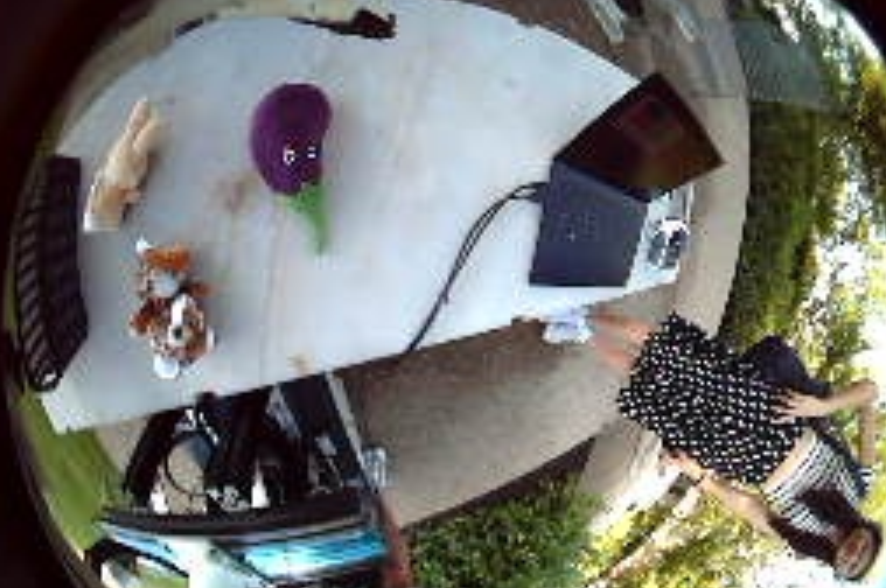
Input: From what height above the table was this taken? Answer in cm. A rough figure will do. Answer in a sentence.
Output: The camera is 40 cm above the table.
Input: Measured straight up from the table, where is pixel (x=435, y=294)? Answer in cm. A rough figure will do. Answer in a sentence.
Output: Pixel (x=435, y=294) is 0 cm above the table.
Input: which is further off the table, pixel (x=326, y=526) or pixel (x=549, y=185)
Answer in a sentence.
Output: Of pixel (x=326, y=526) and pixel (x=549, y=185), pixel (x=326, y=526) is higher.
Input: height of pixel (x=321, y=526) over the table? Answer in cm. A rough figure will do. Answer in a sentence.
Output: Measured up from the table, pixel (x=321, y=526) is at 22 cm.
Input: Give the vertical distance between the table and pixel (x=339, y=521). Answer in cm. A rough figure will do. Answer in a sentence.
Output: Relative to the table, the height of pixel (x=339, y=521) is 22 cm.
